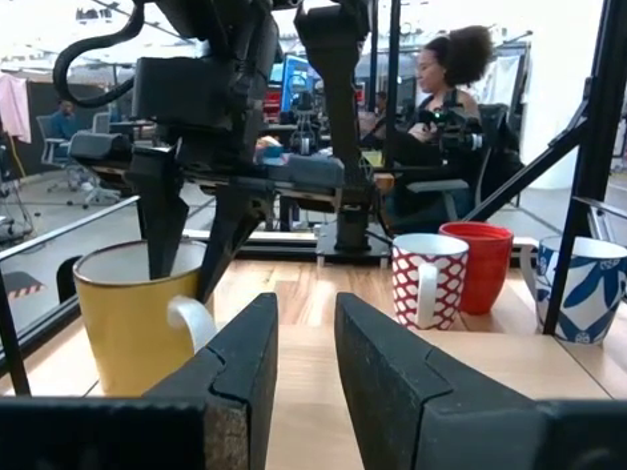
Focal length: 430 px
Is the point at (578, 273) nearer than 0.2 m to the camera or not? No
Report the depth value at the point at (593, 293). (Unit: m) About 0.49 m
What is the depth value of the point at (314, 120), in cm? About 231 cm
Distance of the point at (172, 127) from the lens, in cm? About 26 cm
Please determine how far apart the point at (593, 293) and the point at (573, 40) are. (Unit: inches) About 175 in
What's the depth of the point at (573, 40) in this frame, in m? About 4.04 m
